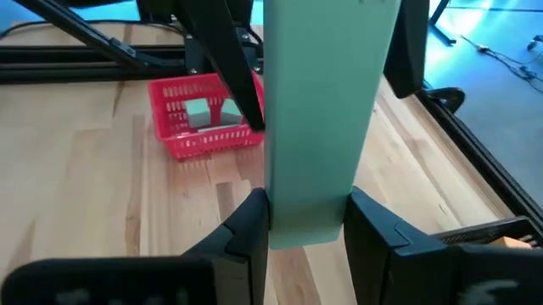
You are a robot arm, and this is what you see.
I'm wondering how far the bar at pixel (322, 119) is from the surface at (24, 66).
21.6 in.

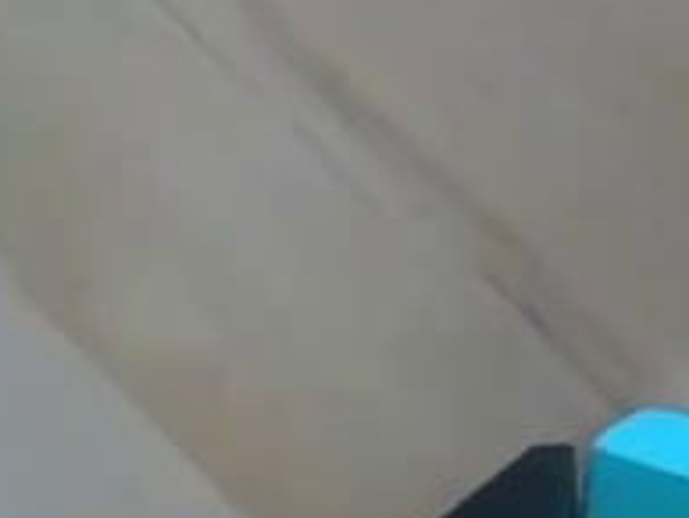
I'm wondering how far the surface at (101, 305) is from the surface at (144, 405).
0.4 in.

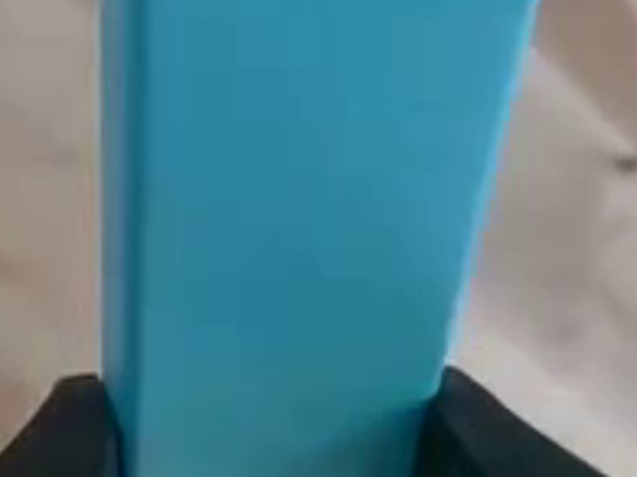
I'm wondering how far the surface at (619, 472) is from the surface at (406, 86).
7.8 in.

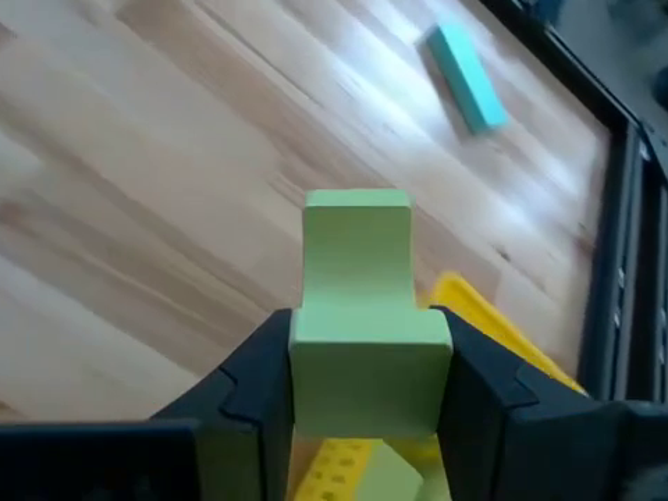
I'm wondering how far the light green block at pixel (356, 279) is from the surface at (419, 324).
0.9 in.

